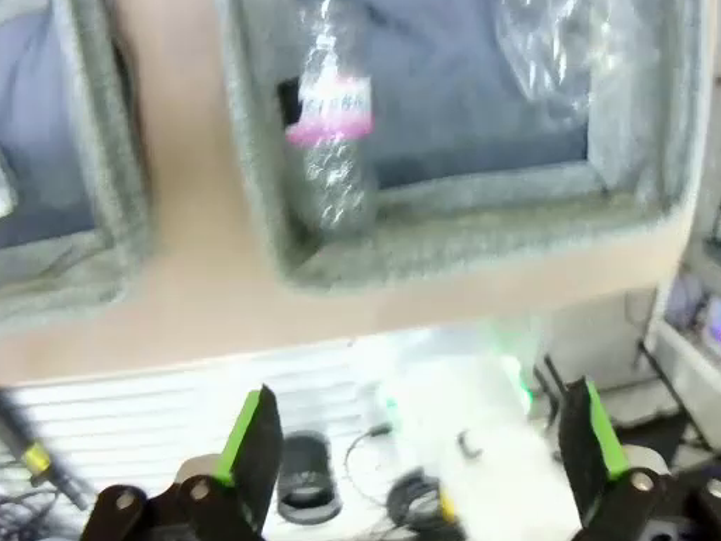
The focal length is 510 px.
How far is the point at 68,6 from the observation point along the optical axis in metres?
0.195

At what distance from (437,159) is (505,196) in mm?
60

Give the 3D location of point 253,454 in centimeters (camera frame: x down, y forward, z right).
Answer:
(4.5, 11.7, -2.6)

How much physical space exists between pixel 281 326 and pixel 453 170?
177 mm

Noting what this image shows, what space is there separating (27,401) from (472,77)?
0.643 m

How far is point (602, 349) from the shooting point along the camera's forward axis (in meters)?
1.784

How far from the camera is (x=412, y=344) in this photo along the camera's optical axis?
596 mm

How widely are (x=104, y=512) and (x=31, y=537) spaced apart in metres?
0.864

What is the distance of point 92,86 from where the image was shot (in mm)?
226

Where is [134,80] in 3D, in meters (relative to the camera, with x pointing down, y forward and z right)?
(-0.120, 0.289, -0.146)

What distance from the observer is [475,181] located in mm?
355

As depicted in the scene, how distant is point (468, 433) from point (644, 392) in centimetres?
180.1

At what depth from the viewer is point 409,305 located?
406 mm

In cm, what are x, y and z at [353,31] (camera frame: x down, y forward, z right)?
(-13.0, 25.8, -0.5)

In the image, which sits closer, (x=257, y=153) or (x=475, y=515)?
(x=257, y=153)

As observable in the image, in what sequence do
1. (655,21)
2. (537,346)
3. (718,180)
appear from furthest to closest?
(718,180), (537,346), (655,21)

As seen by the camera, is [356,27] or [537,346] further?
[537,346]

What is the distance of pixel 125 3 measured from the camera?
0.263 meters

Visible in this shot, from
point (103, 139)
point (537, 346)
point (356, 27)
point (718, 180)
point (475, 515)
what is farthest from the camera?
point (718, 180)

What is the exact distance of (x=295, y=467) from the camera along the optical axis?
61.2 centimetres

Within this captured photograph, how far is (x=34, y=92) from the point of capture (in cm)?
27.1

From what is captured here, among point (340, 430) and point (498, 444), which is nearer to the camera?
point (498, 444)

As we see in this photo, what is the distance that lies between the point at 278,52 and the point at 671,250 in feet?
1.297
